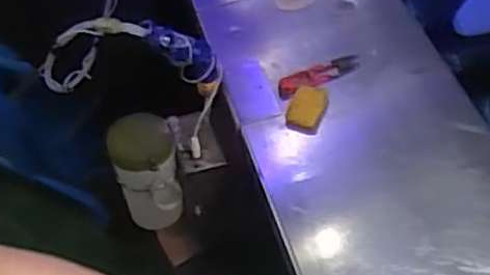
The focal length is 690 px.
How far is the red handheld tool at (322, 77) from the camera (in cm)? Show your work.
Edges: (278, 91), (358, 57)
Physical size parallel to the image plane ≈ 9.7 cm
Apparent size = √((358 - 278)² + (91 - 57)²) = 87 px
Depth = focal length × physical size / apparent size = 690 × 9.7 / 87 = 76.9 cm
